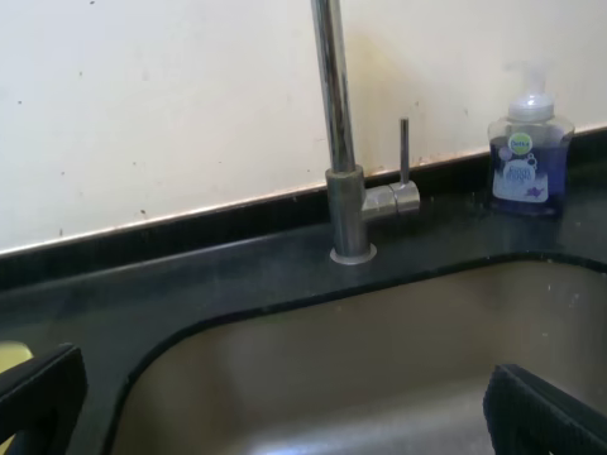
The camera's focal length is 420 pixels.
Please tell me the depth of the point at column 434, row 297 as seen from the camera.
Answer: About 40.4 centimetres.
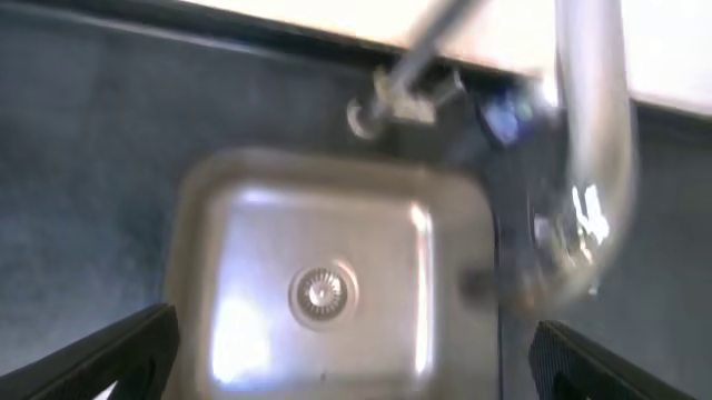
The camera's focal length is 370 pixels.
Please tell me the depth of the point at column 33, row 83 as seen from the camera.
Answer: About 39.4 centimetres.
